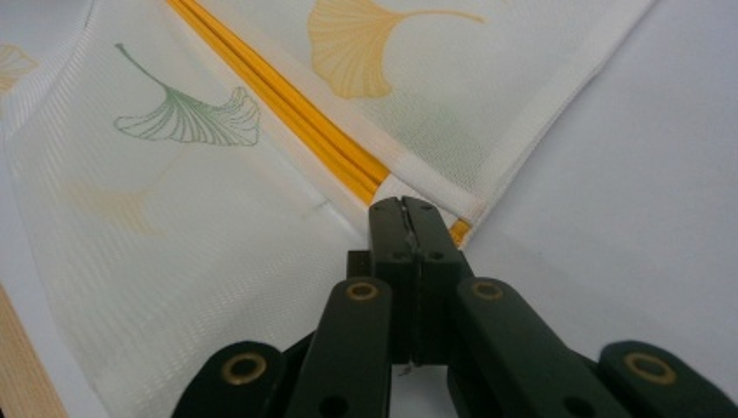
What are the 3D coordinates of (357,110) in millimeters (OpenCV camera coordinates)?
(-4, -34, 132)

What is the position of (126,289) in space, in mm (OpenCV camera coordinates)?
(-70, 24, 109)

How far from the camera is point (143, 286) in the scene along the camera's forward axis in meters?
0.108

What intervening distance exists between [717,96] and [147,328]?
0.588ft

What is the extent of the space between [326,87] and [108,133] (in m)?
0.094

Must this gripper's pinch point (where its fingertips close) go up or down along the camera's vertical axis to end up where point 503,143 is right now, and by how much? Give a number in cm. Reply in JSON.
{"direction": "up", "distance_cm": 2.7}

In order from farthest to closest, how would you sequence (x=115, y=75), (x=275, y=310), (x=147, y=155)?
(x=115, y=75) → (x=147, y=155) → (x=275, y=310)

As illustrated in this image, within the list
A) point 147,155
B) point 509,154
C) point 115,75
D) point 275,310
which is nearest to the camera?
point 275,310

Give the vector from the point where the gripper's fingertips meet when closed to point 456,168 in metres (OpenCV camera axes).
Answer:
(0.018, -0.019, 0.004)

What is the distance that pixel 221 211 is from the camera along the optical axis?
11.6cm

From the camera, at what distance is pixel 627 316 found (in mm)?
95

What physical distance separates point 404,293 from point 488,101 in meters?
0.083

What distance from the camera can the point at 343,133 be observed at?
5.10 inches

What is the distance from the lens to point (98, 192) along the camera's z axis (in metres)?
0.137

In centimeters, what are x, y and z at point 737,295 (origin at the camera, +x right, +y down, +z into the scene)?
(9.2, 2.2, 9.4)

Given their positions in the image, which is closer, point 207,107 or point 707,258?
point 707,258

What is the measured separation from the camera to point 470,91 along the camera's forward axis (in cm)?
13.0

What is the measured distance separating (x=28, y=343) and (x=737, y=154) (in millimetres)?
210

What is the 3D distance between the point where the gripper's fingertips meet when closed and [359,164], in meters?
0.023

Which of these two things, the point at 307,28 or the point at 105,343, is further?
the point at 307,28

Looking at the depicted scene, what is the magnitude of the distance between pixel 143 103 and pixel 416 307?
0.490 ft

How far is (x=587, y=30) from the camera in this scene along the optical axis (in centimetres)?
13.3

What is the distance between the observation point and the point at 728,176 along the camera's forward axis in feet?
0.345

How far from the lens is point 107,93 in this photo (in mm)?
168

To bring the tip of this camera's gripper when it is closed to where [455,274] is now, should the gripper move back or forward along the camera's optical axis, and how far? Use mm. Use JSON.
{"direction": "back", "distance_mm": 42}

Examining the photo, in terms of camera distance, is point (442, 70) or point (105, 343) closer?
point (105, 343)

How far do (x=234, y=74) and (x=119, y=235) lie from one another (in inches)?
2.90
